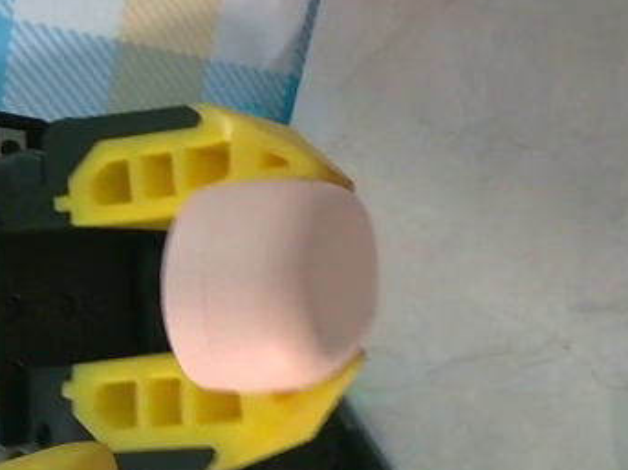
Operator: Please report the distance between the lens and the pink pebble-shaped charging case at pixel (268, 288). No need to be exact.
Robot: 128 millimeters.
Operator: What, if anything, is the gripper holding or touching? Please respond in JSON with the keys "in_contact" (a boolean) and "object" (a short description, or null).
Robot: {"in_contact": true, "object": "smooth, rounded, pale pink object"}
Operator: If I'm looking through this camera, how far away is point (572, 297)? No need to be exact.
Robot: 344 millimeters.
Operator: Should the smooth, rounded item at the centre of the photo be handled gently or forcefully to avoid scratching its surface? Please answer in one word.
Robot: Gently
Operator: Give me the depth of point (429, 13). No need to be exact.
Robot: 487 millimeters.
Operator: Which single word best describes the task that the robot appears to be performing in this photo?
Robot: Grasping
